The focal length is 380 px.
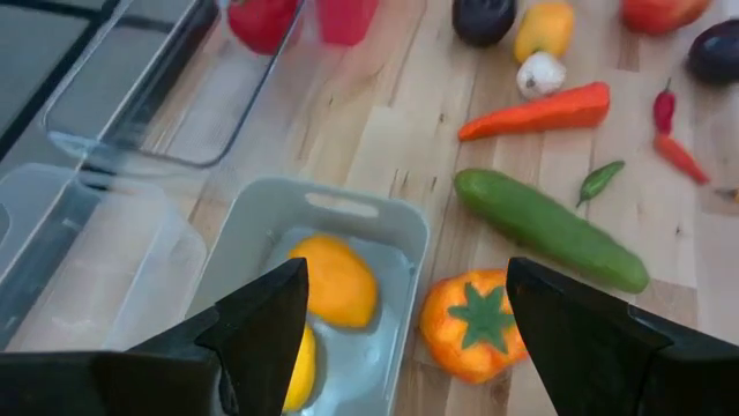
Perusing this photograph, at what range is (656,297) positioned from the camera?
0.30 metres

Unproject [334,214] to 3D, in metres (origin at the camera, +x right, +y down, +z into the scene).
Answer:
(-0.030, 0.002, 0.294)

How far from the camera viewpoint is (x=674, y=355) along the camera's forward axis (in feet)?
0.18

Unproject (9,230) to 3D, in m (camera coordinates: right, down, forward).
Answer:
(-0.295, 0.015, 0.300)

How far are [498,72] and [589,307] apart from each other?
0.38m

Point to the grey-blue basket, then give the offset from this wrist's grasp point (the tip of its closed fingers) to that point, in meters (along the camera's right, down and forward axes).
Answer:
(393, 220), offset (0.005, -0.013, 0.169)

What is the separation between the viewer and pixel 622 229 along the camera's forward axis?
32.3cm

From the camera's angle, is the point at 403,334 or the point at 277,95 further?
the point at 277,95

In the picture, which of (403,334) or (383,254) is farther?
(383,254)

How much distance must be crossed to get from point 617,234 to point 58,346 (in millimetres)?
482

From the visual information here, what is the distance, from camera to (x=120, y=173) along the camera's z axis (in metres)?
0.27

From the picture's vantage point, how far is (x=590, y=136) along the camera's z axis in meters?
0.36

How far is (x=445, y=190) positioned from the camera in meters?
0.35

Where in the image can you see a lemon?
[335,281]

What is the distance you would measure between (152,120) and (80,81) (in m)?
0.09

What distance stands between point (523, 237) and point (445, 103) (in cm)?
16.5

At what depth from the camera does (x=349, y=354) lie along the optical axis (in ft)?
0.95

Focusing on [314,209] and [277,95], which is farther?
[277,95]

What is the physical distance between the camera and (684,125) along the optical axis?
1.192 feet
